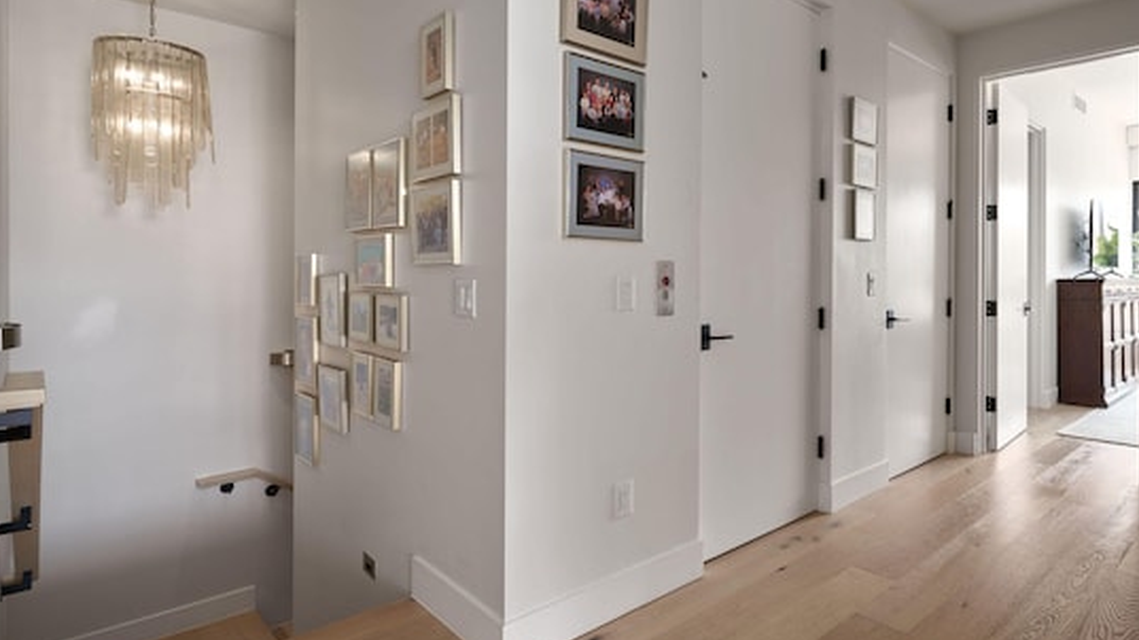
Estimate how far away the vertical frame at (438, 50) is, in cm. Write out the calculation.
Edge pixels: (437, 15), (437, 95)
Physical size ≈ 26.4 cm
Apparent size = 95 - 15 = 80 px
Focal length ≈ 680 px
Distance from the camera = focal length × physical size / apparent size = 680 × 26.4 / 80 = 224.4 cm
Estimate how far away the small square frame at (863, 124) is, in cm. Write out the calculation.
Edge pixels: (863, 98), (863, 143)
Physical size ≈ 22.3 cm
Apparent size = 143 - 98 = 45 px
Distance from the camera = focal length × physical size / apparent size = 680 × 22.3 / 45 = 337.0 cm
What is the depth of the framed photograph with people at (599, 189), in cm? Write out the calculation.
Edge pixels: (603, 154), (603, 239)
Physical size ≈ 27.3 cm
Apparent size = 239 - 154 = 85 px
Distance from the camera = focal length × physical size / apparent size = 680 × 27.3 / 85 = 218.4 cm
